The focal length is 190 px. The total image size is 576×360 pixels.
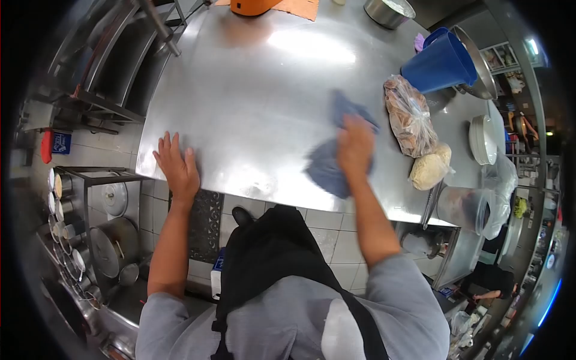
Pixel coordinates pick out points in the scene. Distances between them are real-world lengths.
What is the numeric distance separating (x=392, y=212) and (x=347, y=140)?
0.28 metres

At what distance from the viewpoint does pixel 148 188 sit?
1.05 m

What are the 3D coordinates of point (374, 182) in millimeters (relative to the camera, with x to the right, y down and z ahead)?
(240, -6, 508)

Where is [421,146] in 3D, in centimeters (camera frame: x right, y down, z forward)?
(39.6, -11.7, 45.6)

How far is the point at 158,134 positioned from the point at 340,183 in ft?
1.65

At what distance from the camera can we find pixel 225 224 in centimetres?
127.1

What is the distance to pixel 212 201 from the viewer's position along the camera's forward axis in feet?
4.05

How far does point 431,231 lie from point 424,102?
123.2 cm

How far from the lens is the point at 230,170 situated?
17.09 inches

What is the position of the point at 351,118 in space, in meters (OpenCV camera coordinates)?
(0.156, -0.174, 0.452)

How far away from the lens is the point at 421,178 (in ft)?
1.60

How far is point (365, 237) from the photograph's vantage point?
0.37m

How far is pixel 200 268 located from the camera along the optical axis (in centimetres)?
137.5

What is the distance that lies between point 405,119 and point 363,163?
20.2 centimetres

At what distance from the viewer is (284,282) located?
11.43 inches

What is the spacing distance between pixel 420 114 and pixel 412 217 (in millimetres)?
346

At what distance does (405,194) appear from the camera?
0.53 meters

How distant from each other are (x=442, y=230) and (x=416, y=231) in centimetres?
33.0
